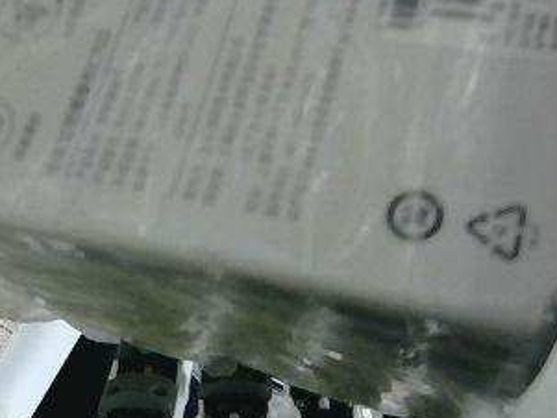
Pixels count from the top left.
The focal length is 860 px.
The box located at (141, 45) is at a depth of 11.4 cm.
Out of point (539, 43) and point (113, 385), the one further from the camera is point (113, 385).
In camera coordinates, point (422, 185) has a depth of 10.2 cm.
The z-distance from the camera to point (74, 246) is 11.0 cm.
